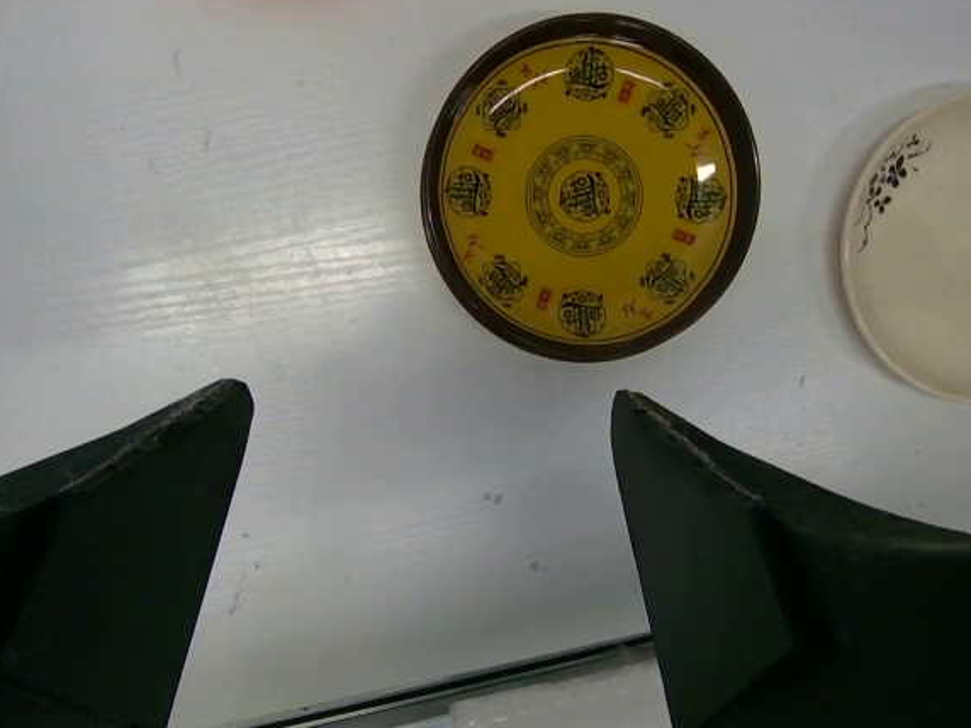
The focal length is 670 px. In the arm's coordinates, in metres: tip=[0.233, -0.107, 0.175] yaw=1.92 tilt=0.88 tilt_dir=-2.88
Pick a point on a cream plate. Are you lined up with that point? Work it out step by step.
Cream plate: pixel (919, 235)
Spot straight below the gripper: (406, 361)
Error right in the image ≈ 0.253 m
Error up in the image ≈ 0.063 m
Image right, in the arm's axes = (cos(yaw), sin(yaw)) = (cos(1.92), sin(1.92)) = (-0.342, 0.940)
Image up, in the arm's axes = (-sin(yaw), cos(yaw)) = (-0.940, -0.342)
Move = error right × image right + error up × image up = 0.253 × (-0.342, 0.940) + 0.063 × (-0.940, -0.342) = (-0.146, 0.216) m
New position = tip + move = (0.233, -0.107) + (-0.146, 0.216) = (0.087, 0.109) m
Distance to move = √((-0.146)² + 0.216²) = 0.261 m
Lined up (within 0.02 m)? 0.261 ≥ 0.02, so no
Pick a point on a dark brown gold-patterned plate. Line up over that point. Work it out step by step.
Dark brown gold-patterned plate: pixel (591, 167)
Spot straight below the gripper: (406, 361)
Error right in the image ≈ 0.084 m
Error up in the image ≈ 0.091 m
Image right, in the arm's axes = (cos(yaw), sin(yaw)) = (cos(1.92), sin(1.92)) = (-0.342, 0.940)
Image up, in the arm's axes = (-sin(yaw), cos(yaw)) = (-0.940, -0.342)
Move = error right × image right + error up × image up = 0.084 × (-0.342, 0.940) + 0.091 × (-0.940, -0.342) = (-0.114, 0.048) m
New position = tip + move = (0.233, -0.107) + (-0.114, 0.048) = (0.119, -0.059) m
Distance to move = √((-0.114)² + 0.048²) = 0.124 m
Lined up before the move (within 0.02 m)? 0.124 ≥ 0.02, so no
